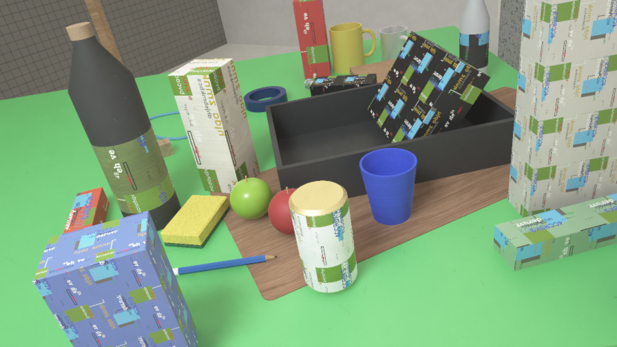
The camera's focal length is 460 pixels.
Let me know the depth of the block at pixel <166, 147>. Use cm. Round it. Just the number. -> 93
Give the depth of the cup at pixel <389, 188> relative to the camera. Use cm. Round it. Just the number. -> 59
Does the box at pixel <425, 91> fall at a range of less than 120 cm from the camera? Yes or no? -> yes
